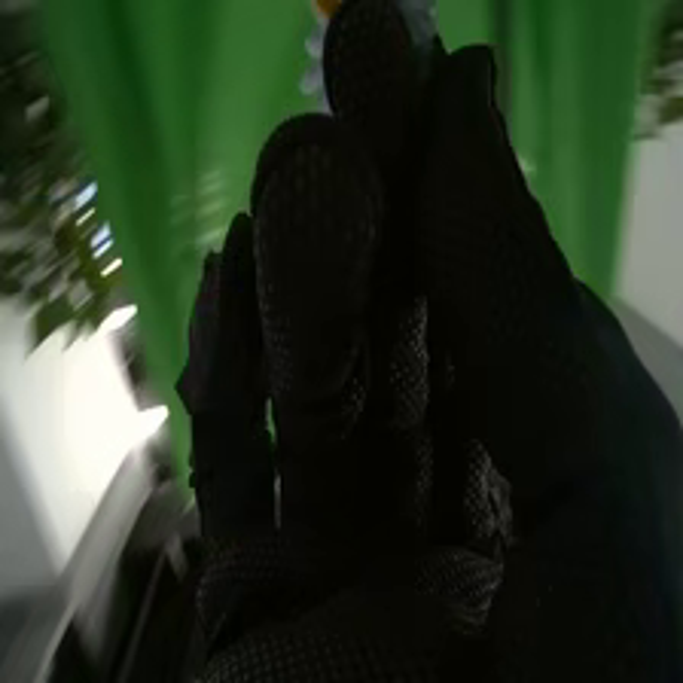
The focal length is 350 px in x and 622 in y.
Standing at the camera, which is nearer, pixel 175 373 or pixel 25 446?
pixel 175 373

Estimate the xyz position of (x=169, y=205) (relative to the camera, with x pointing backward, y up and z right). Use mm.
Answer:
(-1206, 264, -618)

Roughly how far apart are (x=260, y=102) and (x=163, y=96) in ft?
1.04

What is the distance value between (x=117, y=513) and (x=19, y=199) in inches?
66.71

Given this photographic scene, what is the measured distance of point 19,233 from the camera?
227.2cm

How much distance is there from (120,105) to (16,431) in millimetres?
2074

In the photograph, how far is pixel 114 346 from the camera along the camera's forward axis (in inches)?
128.91

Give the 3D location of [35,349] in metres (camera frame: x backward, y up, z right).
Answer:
(-2.428, -0.040, -2.203)

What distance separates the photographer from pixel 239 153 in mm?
1194

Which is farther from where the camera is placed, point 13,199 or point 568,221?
point 13,199

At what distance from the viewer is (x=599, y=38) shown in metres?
1.07

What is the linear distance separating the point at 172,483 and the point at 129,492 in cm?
42.5

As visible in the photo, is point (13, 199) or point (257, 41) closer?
point (257, 41)

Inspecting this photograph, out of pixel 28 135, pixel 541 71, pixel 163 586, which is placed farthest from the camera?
pixel 163 586

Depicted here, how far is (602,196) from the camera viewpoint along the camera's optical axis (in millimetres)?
1213

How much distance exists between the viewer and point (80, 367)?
288.0 cm

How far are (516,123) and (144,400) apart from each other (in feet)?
11.82

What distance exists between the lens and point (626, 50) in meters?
1.07

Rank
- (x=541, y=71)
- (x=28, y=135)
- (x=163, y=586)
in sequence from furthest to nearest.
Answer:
(x=163, y=586) → (x=28, y=135) → (x=541, y=71)

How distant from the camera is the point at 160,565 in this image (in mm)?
3052

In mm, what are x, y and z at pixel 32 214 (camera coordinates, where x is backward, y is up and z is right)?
(-2270, 465, -2079)

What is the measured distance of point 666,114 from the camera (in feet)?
6.18

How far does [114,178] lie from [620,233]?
178.4 cm
